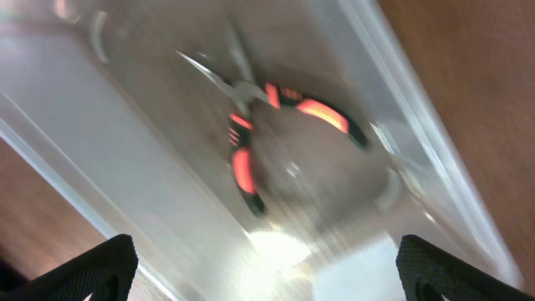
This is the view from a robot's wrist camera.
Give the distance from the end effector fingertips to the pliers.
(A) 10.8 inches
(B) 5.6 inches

B

